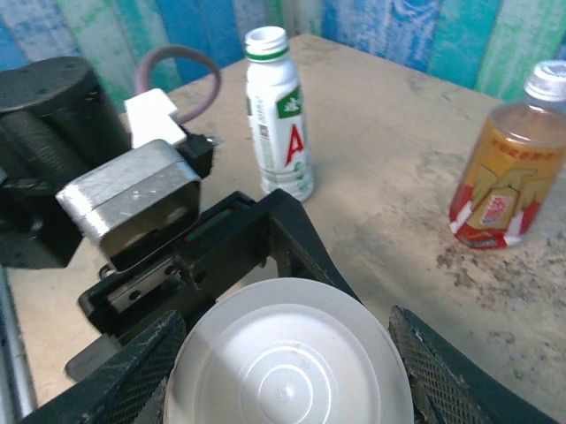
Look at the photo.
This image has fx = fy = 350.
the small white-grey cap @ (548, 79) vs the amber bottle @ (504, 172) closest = small white-grey cap
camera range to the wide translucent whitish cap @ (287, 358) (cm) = 8
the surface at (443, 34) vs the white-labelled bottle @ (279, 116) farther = surface at (443, 34)
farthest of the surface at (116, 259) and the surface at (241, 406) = surface at (116, 259)
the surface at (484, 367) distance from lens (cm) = 29
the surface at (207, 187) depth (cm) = 48
